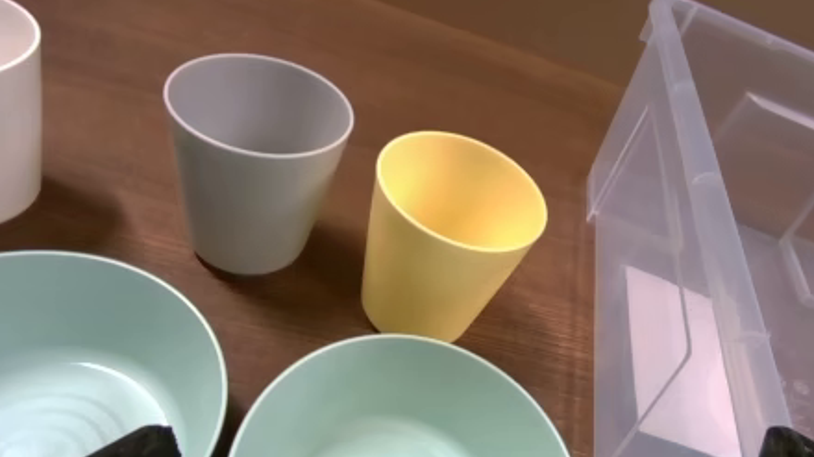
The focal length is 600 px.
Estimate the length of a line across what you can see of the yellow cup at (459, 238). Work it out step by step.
Physical size ≈ 6.8 cm
Opposite edges: (368, 225), (527, 248)
Size in the image = √((527 − 368)² + (248 − 225)²) = 161 px
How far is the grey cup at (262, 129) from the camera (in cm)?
28.0
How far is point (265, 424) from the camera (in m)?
0.199
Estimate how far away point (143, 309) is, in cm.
22.3
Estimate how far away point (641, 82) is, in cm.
36.7
